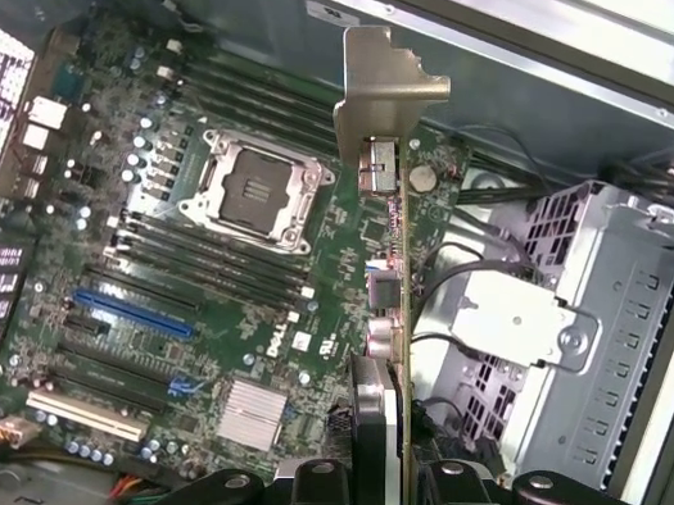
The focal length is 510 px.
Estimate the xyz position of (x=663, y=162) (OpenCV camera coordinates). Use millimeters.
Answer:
(195, -54, 296)

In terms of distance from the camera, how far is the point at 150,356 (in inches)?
14.94

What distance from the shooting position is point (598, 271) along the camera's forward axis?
300 millimetres

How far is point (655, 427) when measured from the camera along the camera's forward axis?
0.761 feet

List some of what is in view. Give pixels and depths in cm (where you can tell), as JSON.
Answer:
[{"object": "motherboard", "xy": [221, 319], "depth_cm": 38.0}, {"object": "gpu", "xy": [381, 108]}]

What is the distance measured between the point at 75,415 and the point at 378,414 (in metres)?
0.322

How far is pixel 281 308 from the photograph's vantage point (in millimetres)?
378

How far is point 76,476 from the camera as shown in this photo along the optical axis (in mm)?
360

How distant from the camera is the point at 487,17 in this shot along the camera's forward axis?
23.6 cm

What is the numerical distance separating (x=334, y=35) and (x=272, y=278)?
173mm

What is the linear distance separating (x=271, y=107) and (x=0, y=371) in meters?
0.283

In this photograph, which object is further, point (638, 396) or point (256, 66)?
point (256, 66)

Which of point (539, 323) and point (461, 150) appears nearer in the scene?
point (539, 323)

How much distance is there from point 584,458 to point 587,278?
11.1 cm

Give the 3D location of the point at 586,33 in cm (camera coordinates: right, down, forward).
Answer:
(20.3, -17.8, 41.1)

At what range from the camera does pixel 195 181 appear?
0.382m

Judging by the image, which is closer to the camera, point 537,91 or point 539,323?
point 537,91

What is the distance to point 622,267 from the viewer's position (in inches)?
11.81
